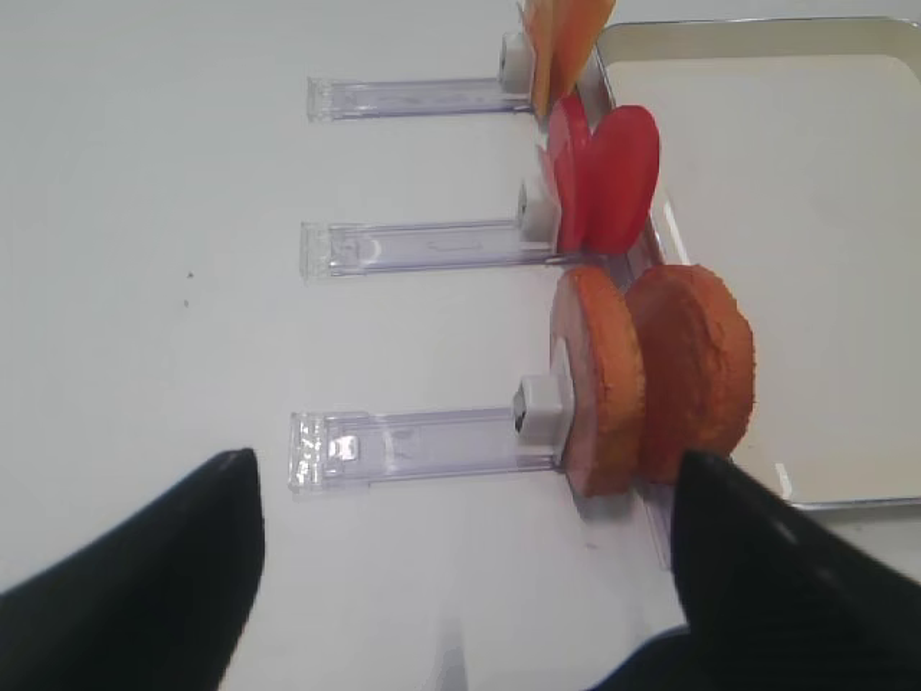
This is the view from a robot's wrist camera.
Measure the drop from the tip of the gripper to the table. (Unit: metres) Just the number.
0.198
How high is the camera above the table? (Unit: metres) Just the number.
0.312
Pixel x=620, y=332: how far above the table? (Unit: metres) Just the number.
0.099
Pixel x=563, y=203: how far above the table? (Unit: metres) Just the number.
0.042
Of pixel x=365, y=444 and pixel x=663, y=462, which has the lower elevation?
pixel x=365, y=444
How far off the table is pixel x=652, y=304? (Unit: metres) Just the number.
0.072
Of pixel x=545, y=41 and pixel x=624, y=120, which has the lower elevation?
pixel x=545, y=41
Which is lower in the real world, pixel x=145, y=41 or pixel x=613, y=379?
pixel x=145, y=41
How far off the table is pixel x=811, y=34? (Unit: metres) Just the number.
0.018
